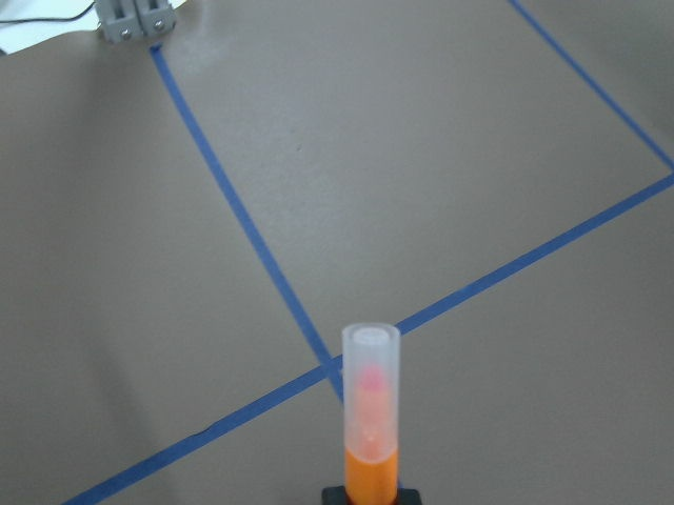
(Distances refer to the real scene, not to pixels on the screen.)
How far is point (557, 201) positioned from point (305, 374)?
0.929ft

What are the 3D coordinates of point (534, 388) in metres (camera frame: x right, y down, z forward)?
(0.148, 0.101, 0.366)

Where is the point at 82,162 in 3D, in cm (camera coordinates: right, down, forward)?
(-21.8, -7.9, 41.8)

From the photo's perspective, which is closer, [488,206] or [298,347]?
[298,347]

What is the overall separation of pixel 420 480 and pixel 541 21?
1.742 feet

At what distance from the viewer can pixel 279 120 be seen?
18.24 inches

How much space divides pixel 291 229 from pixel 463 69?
0.27m

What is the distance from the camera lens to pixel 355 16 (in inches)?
21.45

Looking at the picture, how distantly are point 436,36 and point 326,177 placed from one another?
23.7cm

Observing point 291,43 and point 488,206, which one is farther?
point 291,43

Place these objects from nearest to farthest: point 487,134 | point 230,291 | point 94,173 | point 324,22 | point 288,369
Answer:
1. point 288,369
2. point 230,291
3. point 94,173
4. point 487,134
5. point 324,22

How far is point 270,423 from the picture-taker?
33.5 centimetres

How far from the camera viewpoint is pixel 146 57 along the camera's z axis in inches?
19.00

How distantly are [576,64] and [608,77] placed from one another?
0.04m

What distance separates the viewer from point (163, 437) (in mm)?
324

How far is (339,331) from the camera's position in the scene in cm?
37.1

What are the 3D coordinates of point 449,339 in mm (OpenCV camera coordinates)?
(87, 65, 378)

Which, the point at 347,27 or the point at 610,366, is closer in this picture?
the point at 610,366

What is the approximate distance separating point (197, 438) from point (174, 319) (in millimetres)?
88

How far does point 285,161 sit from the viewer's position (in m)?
0.44

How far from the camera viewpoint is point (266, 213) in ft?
1.36

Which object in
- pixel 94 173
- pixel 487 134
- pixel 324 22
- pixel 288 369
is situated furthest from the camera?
pixel 324 22

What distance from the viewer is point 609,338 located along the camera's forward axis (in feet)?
1.29
